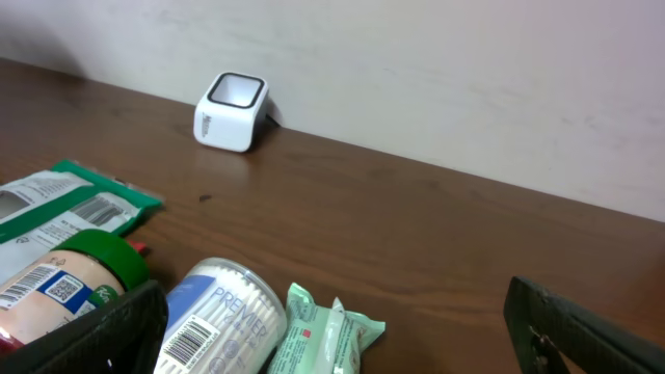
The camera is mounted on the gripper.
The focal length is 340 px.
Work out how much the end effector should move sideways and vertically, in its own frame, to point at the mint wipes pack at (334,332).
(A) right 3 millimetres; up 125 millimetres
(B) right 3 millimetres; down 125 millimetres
(B) right 3 millimetres; down 125 millimetres

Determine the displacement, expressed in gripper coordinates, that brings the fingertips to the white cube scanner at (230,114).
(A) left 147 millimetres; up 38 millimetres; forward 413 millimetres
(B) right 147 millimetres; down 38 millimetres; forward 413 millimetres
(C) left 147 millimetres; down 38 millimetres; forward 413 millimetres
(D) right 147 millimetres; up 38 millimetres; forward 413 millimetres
(C) left 147 millimetres; down 38 millimetres; forward 413 millimetres

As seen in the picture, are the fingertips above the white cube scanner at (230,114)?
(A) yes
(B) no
(B) no

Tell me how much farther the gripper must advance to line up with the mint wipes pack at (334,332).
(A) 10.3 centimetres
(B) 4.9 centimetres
(A) 10.3 centimetres

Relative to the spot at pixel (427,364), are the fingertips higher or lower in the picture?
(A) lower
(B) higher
(B) higher

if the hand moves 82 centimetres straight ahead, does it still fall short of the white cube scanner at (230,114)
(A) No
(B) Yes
(A) No

